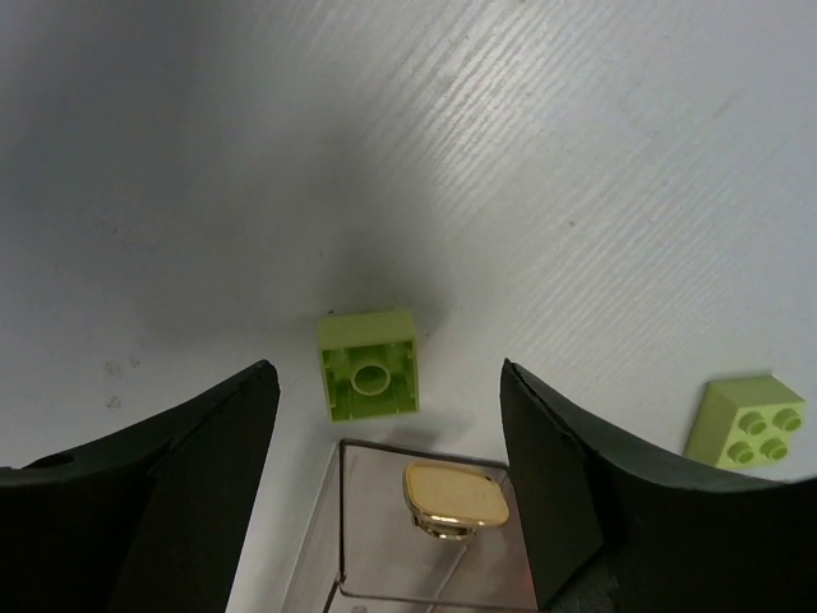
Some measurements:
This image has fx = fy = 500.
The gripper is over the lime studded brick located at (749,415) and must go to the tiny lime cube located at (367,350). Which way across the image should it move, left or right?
left
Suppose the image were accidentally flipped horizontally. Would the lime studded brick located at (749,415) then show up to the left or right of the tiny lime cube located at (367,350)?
left
